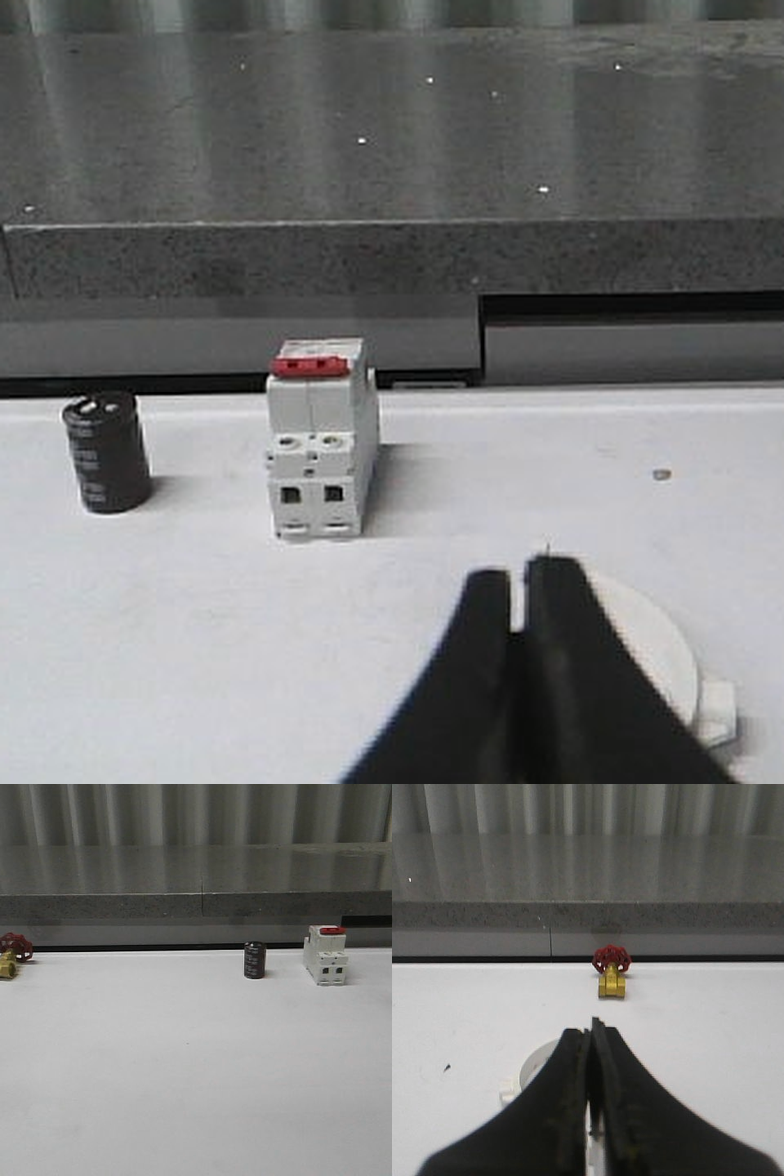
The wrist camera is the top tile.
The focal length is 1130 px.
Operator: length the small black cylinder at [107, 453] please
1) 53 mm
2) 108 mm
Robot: 1
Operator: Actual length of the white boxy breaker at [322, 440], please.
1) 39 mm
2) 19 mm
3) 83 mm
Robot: 3
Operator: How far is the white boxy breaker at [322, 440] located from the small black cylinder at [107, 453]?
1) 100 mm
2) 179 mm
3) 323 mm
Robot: 1
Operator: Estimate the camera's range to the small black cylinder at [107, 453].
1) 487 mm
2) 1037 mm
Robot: 1
